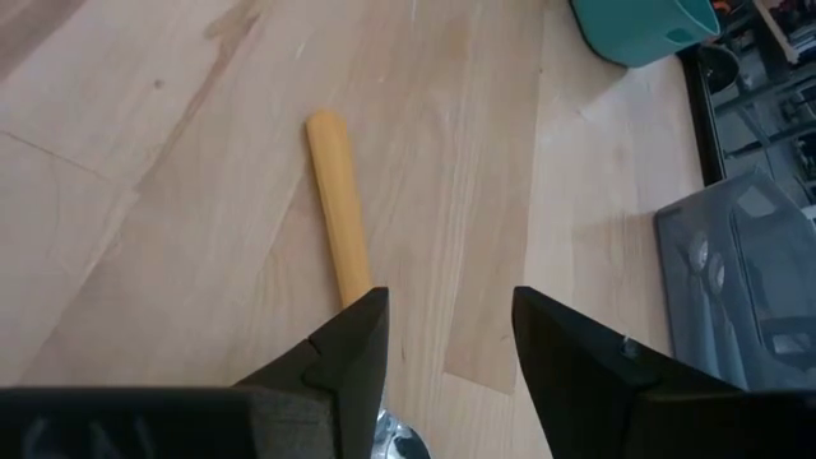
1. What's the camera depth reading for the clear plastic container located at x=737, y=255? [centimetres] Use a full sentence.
From the lens, the clear plastic container located at x=737, y=255 is about 31.3 centimetres away.
